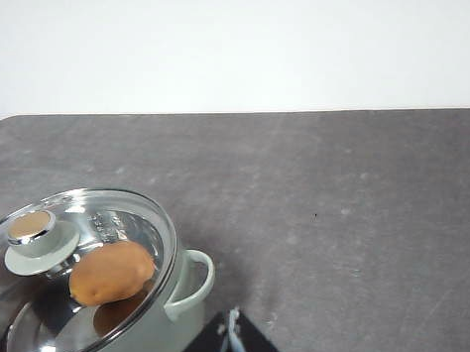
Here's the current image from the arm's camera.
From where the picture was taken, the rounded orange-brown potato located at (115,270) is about forty-seven centimetres away.
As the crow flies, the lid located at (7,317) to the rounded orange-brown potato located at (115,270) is thirteen centimetres.
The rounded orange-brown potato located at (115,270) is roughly six centimetres across.
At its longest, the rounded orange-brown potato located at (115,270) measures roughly nine centimetres.
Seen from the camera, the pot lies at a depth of forty-nine centimetres.
